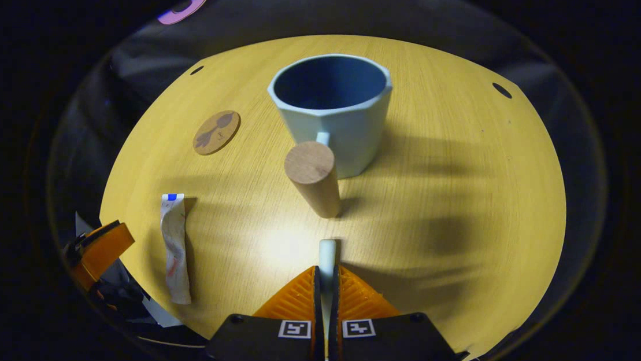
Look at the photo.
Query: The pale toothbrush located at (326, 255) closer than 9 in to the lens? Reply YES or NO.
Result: YES
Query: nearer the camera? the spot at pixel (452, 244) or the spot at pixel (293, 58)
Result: the spot at pixel (452, 244)
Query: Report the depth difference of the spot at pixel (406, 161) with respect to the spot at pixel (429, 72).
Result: -2.4 in
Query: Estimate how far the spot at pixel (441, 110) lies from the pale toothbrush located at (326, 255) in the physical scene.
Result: 9.5 in
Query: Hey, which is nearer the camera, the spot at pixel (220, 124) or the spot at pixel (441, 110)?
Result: the spot at pixel (441, 110)
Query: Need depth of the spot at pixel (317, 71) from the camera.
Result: 4.7 in
